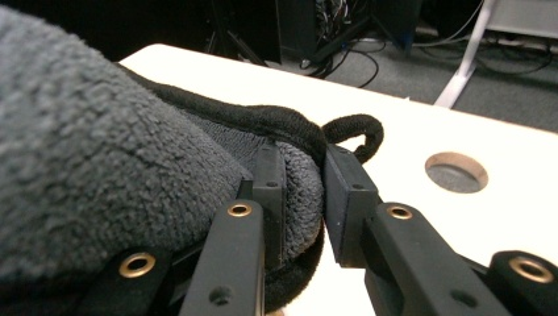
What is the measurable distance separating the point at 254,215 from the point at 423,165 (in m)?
0.236

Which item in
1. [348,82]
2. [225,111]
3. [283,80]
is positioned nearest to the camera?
[225,111]

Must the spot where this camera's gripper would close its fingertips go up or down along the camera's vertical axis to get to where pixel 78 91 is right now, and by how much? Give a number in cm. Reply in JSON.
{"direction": "up", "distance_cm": 2.0}

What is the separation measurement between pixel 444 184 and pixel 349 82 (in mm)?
1349

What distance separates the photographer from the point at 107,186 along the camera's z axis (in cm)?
5.3

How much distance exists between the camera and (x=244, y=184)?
8.7 cm

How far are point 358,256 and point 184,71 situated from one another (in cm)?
44.4

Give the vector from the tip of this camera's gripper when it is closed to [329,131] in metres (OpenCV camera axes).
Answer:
(0.010, -0.016, -0.009)

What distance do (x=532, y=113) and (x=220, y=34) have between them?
1386 millimetres

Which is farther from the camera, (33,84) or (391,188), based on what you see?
(391,188)

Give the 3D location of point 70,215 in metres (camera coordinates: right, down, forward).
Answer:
(-0.038, 0.010, 0.051)

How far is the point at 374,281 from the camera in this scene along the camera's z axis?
0.067m

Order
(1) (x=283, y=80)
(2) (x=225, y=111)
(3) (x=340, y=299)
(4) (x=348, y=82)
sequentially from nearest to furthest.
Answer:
1. (2) (x=225, y=111)
2. (3) (x=340, y=299)
3. (1) (x=283, y=80)
4. (4) (x=348, y=82)

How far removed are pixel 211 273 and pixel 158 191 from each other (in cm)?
2.2

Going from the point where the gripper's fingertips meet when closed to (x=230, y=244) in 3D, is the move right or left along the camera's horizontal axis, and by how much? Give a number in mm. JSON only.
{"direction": "left", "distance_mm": 18}

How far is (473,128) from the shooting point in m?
0.282

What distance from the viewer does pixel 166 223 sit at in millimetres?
63

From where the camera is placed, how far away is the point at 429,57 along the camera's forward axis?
60.92 inches

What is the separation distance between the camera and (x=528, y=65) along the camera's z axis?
1374mm

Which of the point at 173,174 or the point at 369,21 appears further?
the point at 369,21

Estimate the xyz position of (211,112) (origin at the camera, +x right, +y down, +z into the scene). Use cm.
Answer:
(-2.8, -1.9, 12.0)

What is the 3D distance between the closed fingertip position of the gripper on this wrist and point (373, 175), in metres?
0.165

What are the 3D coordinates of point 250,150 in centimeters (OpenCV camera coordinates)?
(-1.0, -0.3, 10.4)

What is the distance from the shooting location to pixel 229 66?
444 mm

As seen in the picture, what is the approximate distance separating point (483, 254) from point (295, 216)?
0.182m

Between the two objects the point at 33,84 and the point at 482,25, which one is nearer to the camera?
the point at 33,84

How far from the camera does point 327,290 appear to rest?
0.196m
